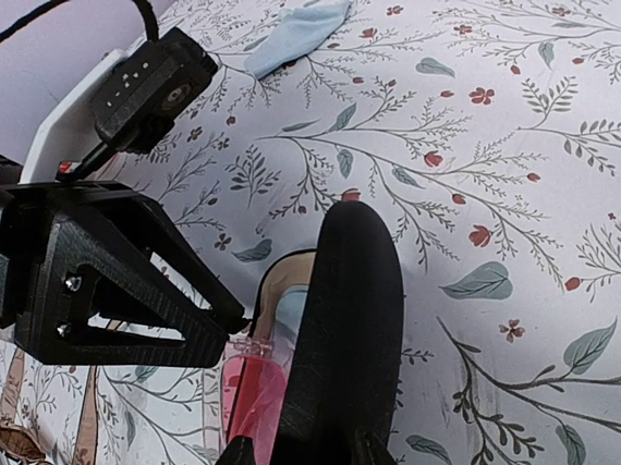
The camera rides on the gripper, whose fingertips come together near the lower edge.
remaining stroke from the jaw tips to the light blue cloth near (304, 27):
29.8 cm
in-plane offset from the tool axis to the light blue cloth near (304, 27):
0.6 cm right, then 15.4 cm up
